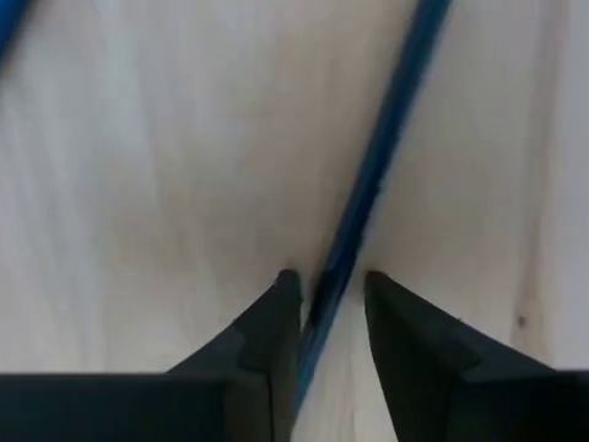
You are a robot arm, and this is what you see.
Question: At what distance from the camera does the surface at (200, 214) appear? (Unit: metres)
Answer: The surface at (200, 214) sits about 0.094m away.

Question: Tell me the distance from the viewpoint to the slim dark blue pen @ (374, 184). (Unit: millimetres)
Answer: About 89mm from the camera.

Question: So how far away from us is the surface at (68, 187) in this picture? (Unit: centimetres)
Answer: 9.2cm.

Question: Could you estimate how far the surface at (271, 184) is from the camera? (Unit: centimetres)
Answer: Maybe 9.1cm.

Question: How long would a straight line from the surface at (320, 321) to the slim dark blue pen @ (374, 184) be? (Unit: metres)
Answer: About 0.038m.

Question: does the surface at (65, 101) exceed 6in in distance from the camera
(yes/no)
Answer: no

